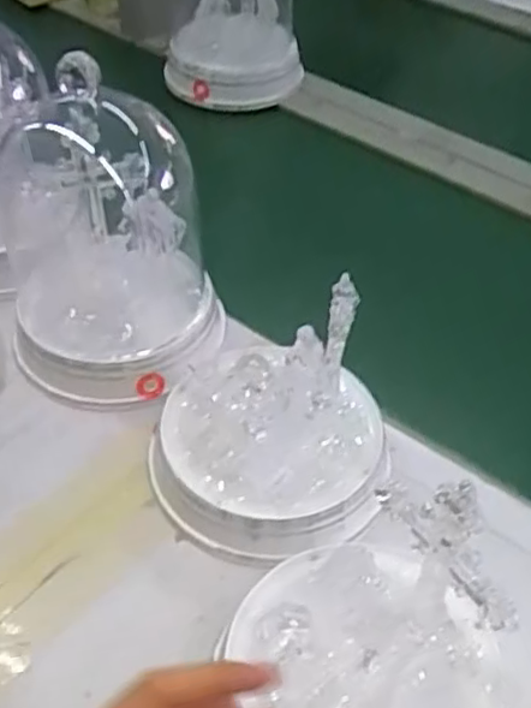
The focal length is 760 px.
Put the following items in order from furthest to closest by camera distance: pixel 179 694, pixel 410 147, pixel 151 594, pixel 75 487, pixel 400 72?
pixel 400 72
pixel 410 147
pixel 75 487
pixel 151 594
pixel 179 694

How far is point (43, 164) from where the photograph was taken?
0.510 m

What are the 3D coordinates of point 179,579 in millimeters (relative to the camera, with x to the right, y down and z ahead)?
(-50, 132, 433)

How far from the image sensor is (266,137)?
2.623 ft

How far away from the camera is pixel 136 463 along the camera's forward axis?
48.4 centimetres

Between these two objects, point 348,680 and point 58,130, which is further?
point 58,130

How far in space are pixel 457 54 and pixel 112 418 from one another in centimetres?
130.0

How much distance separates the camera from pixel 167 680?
279mm

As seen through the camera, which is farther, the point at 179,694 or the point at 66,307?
the point at 66,307

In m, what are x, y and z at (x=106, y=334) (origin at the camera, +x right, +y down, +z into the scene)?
(-0.106, -0.012, 0.508)

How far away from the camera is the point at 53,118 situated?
47.9 centimetres

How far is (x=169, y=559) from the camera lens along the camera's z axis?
0.441m

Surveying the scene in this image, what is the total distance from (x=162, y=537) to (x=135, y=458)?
6.0 centimetres

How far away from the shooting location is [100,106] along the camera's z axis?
18.32 inches

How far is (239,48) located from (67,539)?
591mm

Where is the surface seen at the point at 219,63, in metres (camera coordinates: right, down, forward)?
(-0.048, -0.304, 0.829)

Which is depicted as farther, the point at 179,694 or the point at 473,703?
the point at 473,703

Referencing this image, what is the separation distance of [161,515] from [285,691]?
0.150m

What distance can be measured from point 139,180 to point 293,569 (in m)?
0.285

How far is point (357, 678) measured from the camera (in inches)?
13.75

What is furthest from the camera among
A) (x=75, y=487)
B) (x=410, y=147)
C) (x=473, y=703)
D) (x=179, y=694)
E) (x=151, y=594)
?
(x=410, y=147)

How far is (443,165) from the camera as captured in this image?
759 millimetres

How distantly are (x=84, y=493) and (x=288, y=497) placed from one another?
130 mm
